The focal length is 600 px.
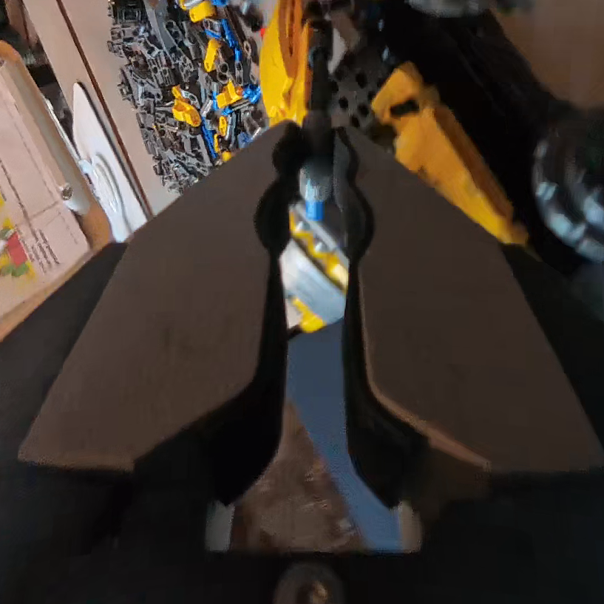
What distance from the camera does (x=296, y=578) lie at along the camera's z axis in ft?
0.19

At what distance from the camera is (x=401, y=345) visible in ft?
0.26

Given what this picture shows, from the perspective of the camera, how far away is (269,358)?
0.260ft

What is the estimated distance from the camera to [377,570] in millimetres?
57

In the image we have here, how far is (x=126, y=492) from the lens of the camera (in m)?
0.07

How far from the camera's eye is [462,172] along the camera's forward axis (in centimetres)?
16.8

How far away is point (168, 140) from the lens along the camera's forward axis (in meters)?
0.46

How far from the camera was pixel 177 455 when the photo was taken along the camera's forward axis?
0.07 metres

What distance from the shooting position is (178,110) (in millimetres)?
404
